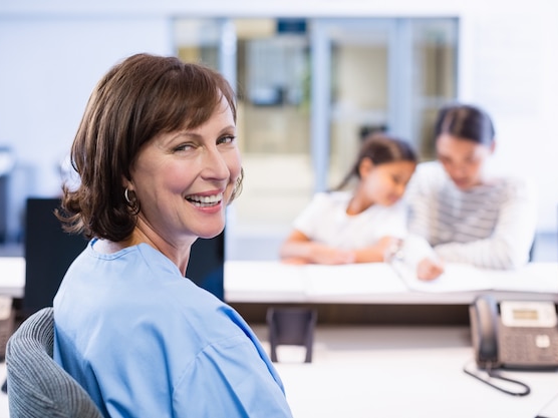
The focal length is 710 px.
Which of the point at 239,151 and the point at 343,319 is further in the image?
the point at 343,319

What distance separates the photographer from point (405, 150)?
277 cm

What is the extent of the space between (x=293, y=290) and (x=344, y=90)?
5.14 metres

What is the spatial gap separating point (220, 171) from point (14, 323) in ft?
3.84

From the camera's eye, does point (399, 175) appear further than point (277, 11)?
No

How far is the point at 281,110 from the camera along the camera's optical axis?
7.37 metres

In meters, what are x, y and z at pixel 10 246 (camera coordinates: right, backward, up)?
(-2.38, -6.25, -0.33)

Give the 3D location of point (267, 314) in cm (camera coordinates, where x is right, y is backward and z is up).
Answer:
(-3, -206, -31)

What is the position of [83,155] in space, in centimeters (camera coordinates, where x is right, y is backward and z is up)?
(-29, -105, 8)

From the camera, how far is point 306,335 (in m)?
1.86

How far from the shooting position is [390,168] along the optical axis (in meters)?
2.73

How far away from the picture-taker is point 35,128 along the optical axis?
22.9 ft

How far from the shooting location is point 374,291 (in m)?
1.92

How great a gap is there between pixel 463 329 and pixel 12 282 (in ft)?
4.28

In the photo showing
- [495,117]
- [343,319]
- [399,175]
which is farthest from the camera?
[495,117]

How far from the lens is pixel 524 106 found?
20.8 ft

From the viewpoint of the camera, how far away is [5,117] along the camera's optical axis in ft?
23.0

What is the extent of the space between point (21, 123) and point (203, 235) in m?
6.49

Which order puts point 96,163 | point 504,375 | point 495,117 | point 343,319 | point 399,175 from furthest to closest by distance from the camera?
point 495,117 > point 399,175 > point 343,319 > point 504,375 > point 96,163

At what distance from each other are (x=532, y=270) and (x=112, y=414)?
1656mm

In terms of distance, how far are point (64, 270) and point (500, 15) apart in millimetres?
5525

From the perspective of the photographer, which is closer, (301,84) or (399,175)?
(399,175)

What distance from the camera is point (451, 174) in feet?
8.71
